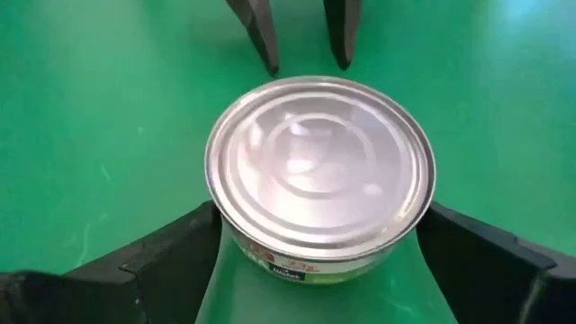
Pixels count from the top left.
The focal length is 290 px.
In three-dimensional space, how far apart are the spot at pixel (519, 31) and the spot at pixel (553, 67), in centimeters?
Just about 4.8 cm.
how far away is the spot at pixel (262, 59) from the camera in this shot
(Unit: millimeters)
Approximately 184 mm.
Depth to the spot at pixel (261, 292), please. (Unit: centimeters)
Close to 11.2 cm.
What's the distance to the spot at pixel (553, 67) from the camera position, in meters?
Maybe 0.207 m.
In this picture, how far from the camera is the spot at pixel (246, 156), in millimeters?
98 mm or so.
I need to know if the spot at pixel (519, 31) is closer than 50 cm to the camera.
yes
